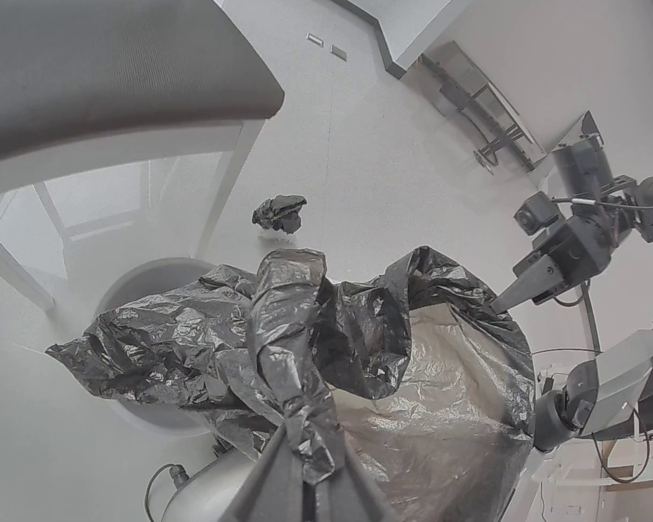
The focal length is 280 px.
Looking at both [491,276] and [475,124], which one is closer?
[491,276]

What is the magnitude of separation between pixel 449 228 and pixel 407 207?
27.6 cm

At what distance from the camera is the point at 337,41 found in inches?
60.68

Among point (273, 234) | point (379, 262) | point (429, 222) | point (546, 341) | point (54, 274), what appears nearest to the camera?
point (54, 274)

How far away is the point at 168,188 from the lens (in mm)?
625

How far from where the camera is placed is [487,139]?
229.5 cm

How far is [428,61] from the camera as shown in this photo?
7.540 ft

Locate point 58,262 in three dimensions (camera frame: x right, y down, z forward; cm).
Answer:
(-54.6, -0.5, 41.8)

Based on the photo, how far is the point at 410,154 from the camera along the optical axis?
1309 millimetres

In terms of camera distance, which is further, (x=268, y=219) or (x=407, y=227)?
(x=407, y=227)

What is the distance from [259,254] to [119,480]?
592 mm

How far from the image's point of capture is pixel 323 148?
97.6 cm

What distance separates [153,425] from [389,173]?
1.13 m

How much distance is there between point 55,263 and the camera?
1.355ft

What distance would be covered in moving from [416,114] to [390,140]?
0.55 meters

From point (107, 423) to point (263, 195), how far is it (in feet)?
2.19

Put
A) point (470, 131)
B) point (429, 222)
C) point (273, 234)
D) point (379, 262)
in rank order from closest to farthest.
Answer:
point (273, 234) → point (379, 262) → point (429, 222) → point (470, 131)

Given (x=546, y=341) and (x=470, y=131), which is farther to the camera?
(x=470, y=131)

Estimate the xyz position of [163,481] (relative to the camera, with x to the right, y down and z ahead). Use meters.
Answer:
(-0.300, 0.413, 0.373)

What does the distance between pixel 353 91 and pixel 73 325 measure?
1481mm

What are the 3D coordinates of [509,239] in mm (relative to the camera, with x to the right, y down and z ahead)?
(1189, -151, 1629)

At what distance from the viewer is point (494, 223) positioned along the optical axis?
1.58 metres

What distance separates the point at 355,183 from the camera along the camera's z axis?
0.98 metres
